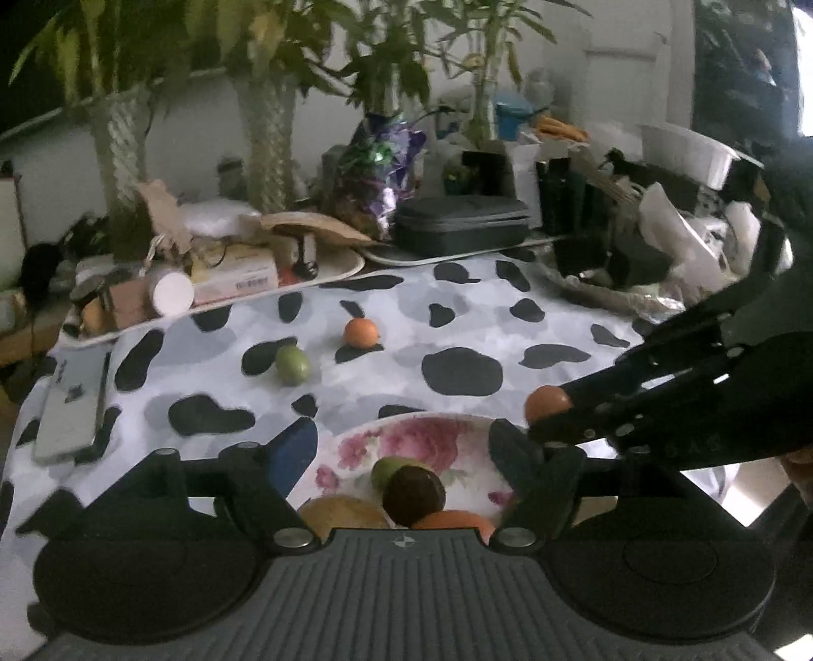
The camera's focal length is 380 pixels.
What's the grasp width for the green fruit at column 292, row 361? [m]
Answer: 0.027 metres
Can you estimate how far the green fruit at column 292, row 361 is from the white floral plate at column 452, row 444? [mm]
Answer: 150 millimetres
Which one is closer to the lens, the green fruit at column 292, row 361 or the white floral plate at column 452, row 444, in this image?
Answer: the white floral plate
